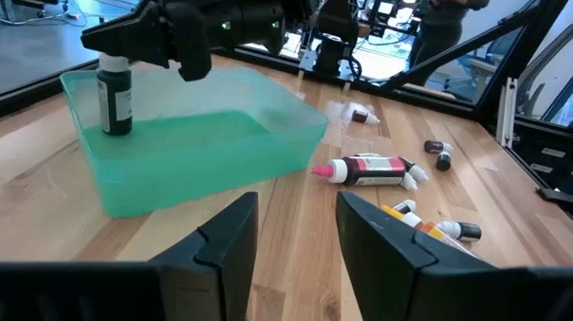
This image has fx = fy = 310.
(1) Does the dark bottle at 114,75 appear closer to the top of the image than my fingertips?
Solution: yes
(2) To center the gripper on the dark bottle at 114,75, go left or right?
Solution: left
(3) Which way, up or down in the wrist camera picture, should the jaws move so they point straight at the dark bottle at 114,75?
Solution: up
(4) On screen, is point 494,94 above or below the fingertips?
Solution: above
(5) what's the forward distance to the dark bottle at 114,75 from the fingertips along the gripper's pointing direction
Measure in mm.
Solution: 240 mm
